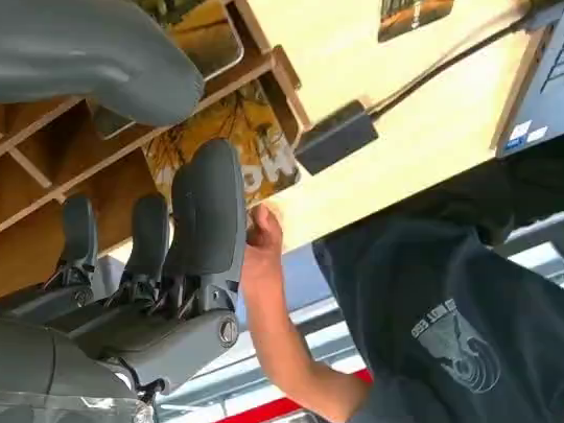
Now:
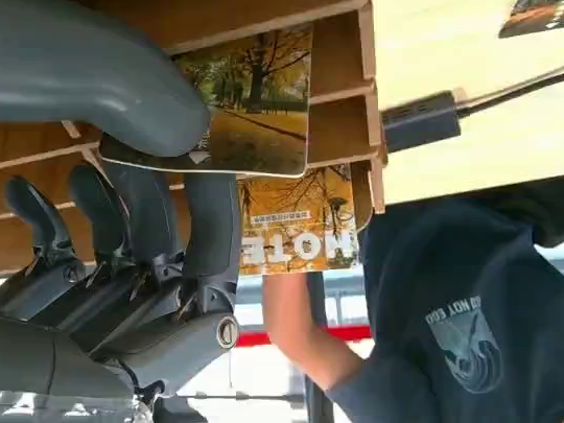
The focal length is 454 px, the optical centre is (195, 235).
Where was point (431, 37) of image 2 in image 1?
[326, 50]
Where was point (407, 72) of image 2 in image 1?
[320, 85]
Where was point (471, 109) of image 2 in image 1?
[380, 111]
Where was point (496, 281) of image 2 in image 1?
[463, 281]
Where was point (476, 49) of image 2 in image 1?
[366, 57]
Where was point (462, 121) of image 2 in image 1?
[376, 124]
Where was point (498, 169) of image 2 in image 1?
[424, 169]
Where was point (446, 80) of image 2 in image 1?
[351, 89]
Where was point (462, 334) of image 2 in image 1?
[449, 337]
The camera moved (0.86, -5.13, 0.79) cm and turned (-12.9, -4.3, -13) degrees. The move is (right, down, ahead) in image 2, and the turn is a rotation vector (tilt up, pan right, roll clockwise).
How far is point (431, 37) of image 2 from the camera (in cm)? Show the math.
In image 1: (326, 50)
Lens distortion: small
Corrected for the turn = (326, 50) rotated by (12.9, 4.3, 13) degrees = (440, -45)
Parallax in y = -45 − 37 = -82 px
Pixels from centre = -45 − 235 = -280 px
Depth = (focal length × move down − pixels from centre × move ahead) / parallax = (454 × (-5.13) − (-280) × 0.79) / (-82) = (-2329.02 − (-221.2)) / (-82) = -2107.82 / (-82) = 25.7 cm
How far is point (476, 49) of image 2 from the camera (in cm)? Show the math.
In image 1: (366, 57)
Lens distortion: small
Corrected for the turn = (366, 57) rotated by (12.9, 4.3, 13) degrees = (484, -27)
Parallax in y = -27 − 49 = -76 px
Pixels from centre = -27 − 235 = -262 px
Depth = (focal length × move down − pixels from centre × move ahead) / parallax = (454 × (-5.13) − (-262) × 0.79) / (-76) = (-2329.02 − (-206.98)) / (-76) = -2122.04 / (-76) = 27.9 cm
